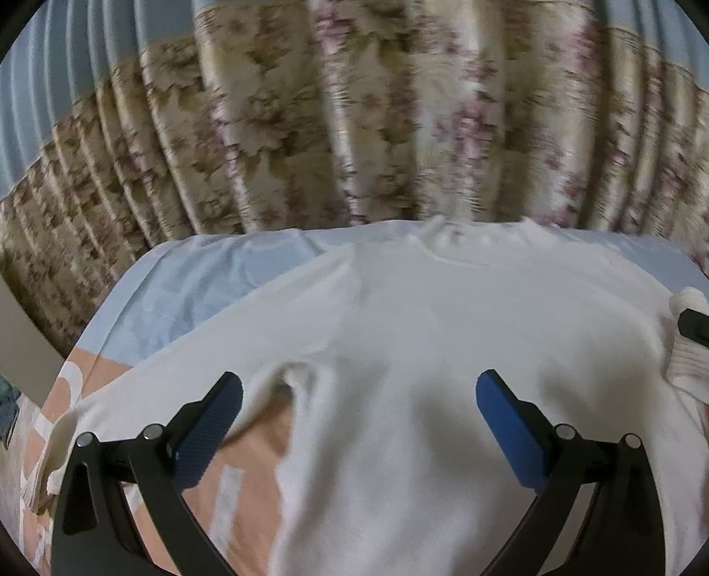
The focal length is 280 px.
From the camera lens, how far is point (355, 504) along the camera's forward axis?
129mm

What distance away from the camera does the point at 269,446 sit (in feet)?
0.550

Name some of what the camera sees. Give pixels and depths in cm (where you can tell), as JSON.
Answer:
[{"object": "pale blue band", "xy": [210, 277]}, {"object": "white long-sleeved sweater", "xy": [427, 337], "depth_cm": 21.7}, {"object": "floral curtain", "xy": [404, 138], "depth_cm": 50.6}]

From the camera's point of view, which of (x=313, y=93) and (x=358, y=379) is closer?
(x=358, y=379)

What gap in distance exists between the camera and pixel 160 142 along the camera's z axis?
459mm

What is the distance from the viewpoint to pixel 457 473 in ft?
0.447

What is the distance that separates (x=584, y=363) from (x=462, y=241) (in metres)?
0.189

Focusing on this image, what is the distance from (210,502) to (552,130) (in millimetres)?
687

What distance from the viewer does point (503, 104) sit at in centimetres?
34.1

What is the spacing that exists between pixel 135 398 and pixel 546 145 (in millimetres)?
721

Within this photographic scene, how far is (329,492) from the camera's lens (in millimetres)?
135

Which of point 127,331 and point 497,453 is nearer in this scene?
point 497,453

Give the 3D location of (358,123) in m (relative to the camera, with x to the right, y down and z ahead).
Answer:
(0.007, -0.287, 0.436)

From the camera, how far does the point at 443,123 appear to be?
431 millimetres

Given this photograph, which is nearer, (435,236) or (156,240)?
(435,236)

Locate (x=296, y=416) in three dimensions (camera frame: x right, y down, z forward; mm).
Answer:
(-40, 88, 178)

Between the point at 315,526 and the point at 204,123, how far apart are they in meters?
0.687

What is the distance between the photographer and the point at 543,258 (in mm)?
269
